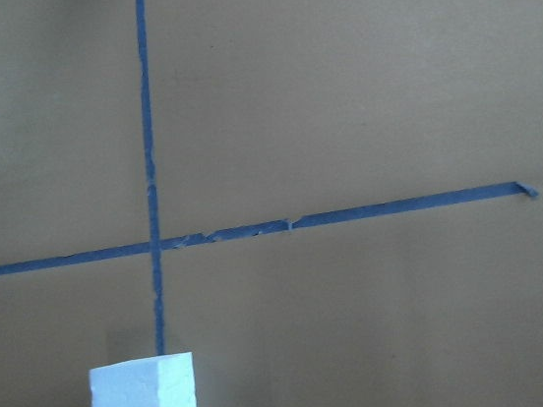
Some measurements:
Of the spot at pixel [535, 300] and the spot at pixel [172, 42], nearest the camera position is the spot at pixel [535, 300].
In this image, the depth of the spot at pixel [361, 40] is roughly 40.4cm.
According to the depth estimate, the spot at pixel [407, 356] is 35.1cm from the camera.
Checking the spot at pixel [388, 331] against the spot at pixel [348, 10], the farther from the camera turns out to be the spot at pixel [348, 10].
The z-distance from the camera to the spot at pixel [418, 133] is 37.8cm.
